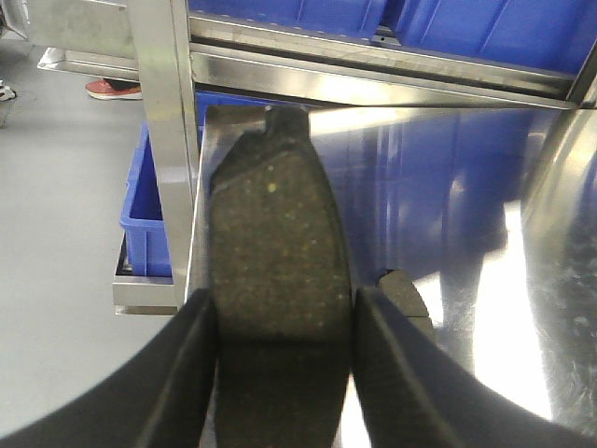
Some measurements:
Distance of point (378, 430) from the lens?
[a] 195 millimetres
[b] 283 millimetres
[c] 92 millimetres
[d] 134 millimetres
[c] 92 millimetres
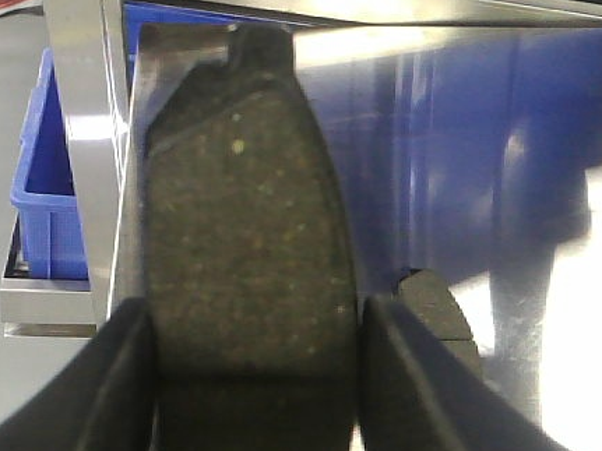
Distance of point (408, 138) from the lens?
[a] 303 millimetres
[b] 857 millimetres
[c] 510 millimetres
[c] 510 millimetres
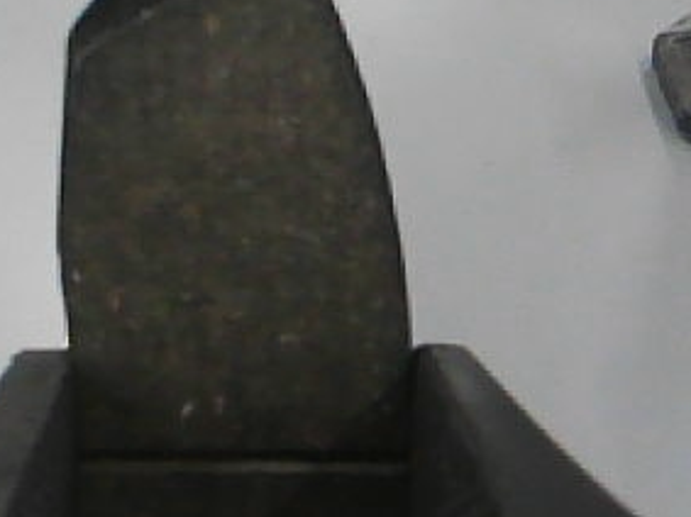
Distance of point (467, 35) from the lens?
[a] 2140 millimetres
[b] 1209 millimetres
[a] 2140 millimetres
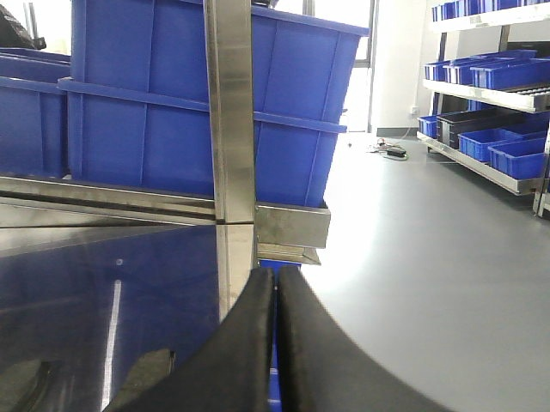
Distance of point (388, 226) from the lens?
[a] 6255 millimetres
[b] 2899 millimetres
[b] 2899 millimetres
